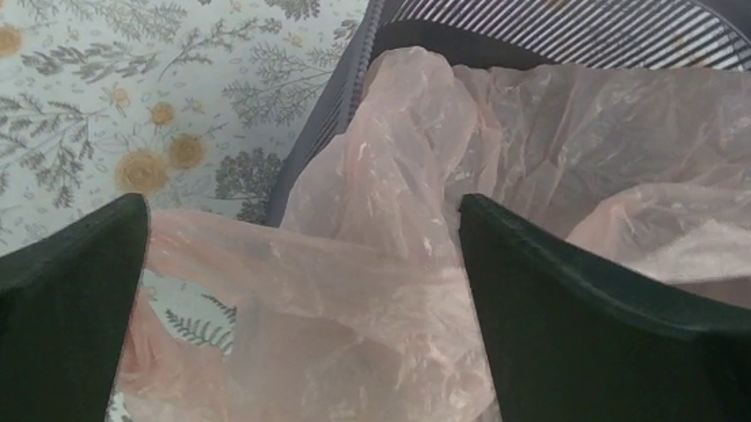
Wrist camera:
Question: What's the distance between the gripper's fingertips and the trash bag @ <729, 220>?
A: 17.6 centimetres
B: 10.5 centimetres
Answer: A

